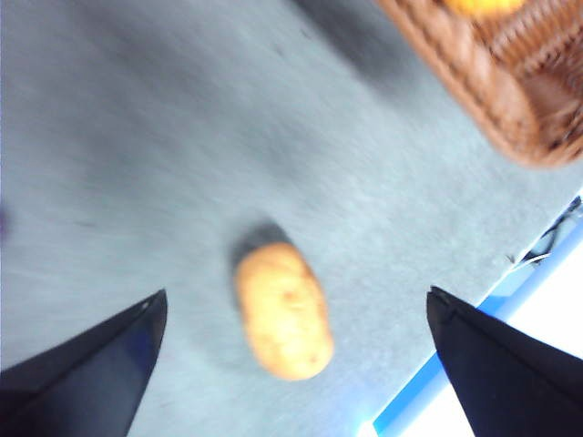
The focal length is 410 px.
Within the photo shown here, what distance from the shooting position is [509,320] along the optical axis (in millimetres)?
347

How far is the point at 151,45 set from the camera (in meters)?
0.313

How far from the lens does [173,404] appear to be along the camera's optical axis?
3.89 inches

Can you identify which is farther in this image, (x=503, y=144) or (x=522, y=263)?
(x=522, y=263)

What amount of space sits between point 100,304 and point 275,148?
0.170 metres

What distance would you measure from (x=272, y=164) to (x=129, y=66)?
128mm

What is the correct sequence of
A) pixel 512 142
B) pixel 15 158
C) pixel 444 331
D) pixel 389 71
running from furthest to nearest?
1. pixel 389 71
2. pixel 15 158
3. pixel 512 142
4. pixel 444 331

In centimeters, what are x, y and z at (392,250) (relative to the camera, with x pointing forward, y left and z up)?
(32.8, -7.4, -2.5)

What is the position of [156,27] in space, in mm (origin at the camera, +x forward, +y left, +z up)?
(314, 107, 145)

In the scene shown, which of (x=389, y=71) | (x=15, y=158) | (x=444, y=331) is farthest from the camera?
(x=389, y=71)

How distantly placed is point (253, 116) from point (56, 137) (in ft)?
0.468

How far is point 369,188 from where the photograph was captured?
32.8 centimetres

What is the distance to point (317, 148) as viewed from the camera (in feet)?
1.064

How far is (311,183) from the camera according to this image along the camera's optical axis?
322 mm

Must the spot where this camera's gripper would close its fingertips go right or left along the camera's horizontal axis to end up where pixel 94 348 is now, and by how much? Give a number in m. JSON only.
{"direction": "left", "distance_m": 0.038}

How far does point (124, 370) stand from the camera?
85mm

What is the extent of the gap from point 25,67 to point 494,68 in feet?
1.028

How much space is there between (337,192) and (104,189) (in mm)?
173

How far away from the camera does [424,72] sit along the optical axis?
1.114ft

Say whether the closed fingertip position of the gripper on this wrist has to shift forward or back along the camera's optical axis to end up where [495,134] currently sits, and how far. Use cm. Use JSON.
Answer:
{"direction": "forward", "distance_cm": 10.0}

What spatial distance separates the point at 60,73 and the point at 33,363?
0.295 m

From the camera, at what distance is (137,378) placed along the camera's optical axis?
81mm

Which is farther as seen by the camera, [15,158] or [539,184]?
[539,184]

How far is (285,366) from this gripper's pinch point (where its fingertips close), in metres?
0.162

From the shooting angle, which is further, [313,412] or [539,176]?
[539,176]

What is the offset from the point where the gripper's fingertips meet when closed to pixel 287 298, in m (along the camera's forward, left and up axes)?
(0.139, 0.007, -0.025)

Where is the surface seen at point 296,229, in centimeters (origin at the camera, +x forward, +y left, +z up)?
(31.9, 0.2, -0.8)
